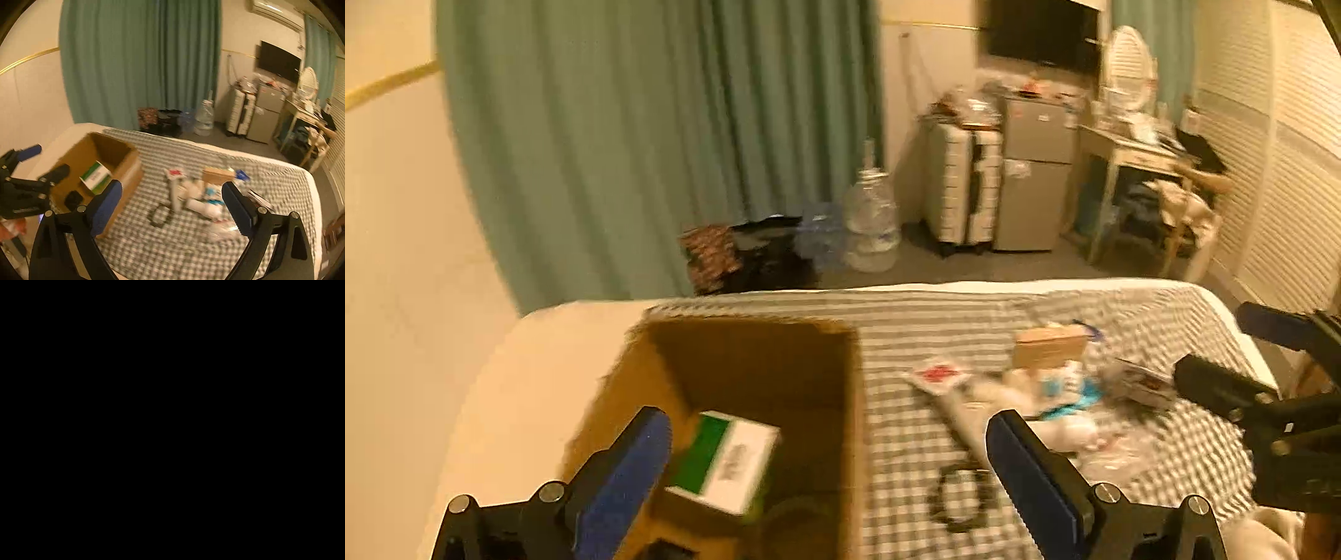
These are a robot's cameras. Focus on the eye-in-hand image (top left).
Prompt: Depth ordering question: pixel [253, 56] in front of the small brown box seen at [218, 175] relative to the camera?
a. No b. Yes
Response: a

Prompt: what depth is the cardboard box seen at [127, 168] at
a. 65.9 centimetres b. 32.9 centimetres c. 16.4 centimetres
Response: b

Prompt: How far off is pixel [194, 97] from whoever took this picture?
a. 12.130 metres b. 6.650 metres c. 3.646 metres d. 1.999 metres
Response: d

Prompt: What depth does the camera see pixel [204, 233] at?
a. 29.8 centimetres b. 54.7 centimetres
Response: a

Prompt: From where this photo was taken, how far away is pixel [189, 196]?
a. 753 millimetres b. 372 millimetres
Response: b

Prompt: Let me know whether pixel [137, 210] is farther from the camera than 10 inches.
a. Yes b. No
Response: a

